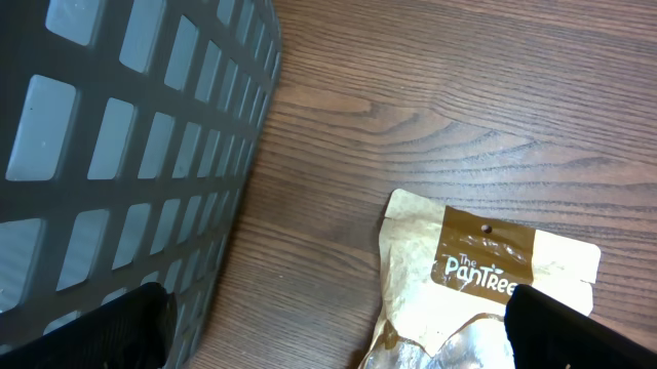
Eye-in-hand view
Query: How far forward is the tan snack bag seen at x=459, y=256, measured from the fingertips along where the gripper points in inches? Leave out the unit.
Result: 5.0
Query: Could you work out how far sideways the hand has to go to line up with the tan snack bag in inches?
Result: right: 3.8
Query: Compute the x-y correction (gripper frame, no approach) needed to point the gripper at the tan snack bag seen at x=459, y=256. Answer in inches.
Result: right: 3.8; down: 3.3
